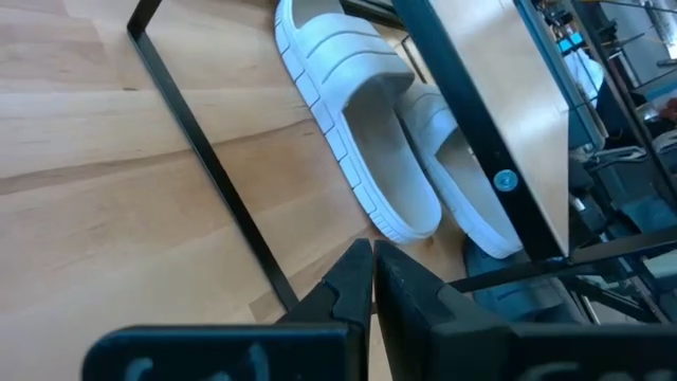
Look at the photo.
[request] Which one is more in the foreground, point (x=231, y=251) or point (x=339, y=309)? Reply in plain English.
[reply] Of point (x=231, y=251) and point (x=339, y=309), the shallower in depth is point (x=339, y=309).
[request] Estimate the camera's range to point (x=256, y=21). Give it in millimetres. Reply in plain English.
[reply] Judging by eye, point (x=256, y=21) is 302 mm from the camera.
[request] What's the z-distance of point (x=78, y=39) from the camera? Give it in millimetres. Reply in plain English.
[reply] In camera coordinates, point (x=78, y=39) has a depth of 186 mm.
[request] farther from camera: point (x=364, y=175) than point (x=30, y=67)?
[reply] yes
